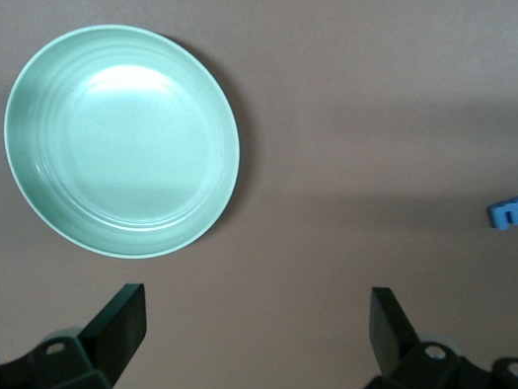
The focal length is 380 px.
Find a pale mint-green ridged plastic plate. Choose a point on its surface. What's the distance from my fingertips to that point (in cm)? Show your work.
Where the fingertips would meet: pixel (258, 305), depth ≈ 16.4 cm
Pale mint-green ridged plastic plate: pixel (122, 144), depth ≈ 34.2 cm
Forward = object depth - fingertip depth = 34.2 - 16.4 = 17.8 cm
Right of the fingertips ≈ -13.3 cm
Down from the fingertips ≈ -7.7 cm
Distance = sqrt(forward^2 + right^2 + down^2) = sqrt(17.8^2 + (-13.3)^2 + (-7.7)^2) = 23.5 cm
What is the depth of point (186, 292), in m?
0.381
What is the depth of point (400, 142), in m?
0.341
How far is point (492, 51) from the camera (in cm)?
32.2
